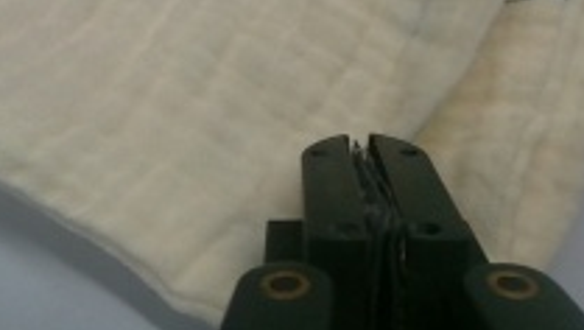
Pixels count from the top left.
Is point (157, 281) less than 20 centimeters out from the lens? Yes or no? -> yes
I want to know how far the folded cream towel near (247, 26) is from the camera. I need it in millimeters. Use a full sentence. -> The estimated depth of the folded cream towel near (247, 26) from the camera is 149 millimeters.
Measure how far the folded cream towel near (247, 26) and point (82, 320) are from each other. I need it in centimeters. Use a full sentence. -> Measured in 3D, the distance from the folded cream towel near (247, 26) to point (82, 320) is 7.7 centimeters.
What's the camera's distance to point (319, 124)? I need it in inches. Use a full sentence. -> Looking through the camera, point (319, 124) is about 5.2 inches away.
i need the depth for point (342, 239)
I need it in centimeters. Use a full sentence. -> The depth of point (342, 239) is 7.8 centimeters.
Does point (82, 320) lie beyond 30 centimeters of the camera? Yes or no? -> no
